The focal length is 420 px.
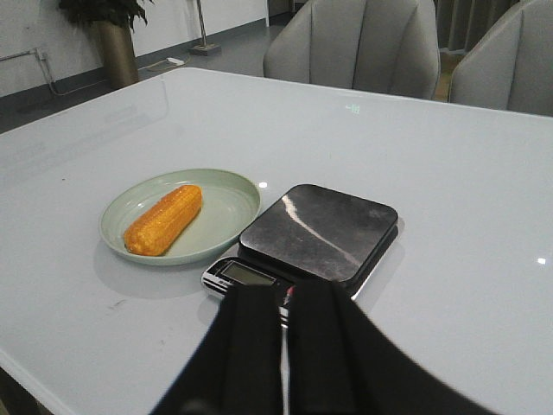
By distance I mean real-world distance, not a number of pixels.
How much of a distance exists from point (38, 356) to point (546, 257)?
20.19 inches

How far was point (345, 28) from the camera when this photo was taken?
1.205 meters

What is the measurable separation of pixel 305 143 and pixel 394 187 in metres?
0.197

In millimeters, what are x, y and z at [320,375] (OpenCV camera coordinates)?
(8, 32, 77)

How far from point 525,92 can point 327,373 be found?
3.681ft

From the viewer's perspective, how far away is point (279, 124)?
0.805m

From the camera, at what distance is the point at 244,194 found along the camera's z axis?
575 millimetres

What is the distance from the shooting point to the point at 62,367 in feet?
1.240

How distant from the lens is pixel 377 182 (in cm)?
60.3

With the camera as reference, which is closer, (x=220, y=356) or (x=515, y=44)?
(x=220, y=356)

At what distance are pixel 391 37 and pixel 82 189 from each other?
870mm

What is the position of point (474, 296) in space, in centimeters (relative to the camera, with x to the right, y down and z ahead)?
(19.4, 9.6, 41.4)

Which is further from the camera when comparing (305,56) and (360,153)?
(305,56)

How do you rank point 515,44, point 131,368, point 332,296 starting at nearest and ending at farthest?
point 332,296, point 131,368, point 515,44

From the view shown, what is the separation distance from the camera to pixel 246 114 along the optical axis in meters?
0.860

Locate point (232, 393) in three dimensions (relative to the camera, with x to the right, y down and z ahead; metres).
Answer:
(-0.007, 0.033, 0.071)

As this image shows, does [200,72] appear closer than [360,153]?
No

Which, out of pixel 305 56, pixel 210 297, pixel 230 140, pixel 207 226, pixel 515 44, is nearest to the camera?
pixel 210 297

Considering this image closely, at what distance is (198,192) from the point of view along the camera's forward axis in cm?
54.5

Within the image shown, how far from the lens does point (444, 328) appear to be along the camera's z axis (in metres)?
0.386

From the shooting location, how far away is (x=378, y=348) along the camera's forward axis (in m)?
0.081

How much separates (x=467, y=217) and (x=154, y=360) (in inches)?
15.31

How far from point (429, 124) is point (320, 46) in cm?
57.4
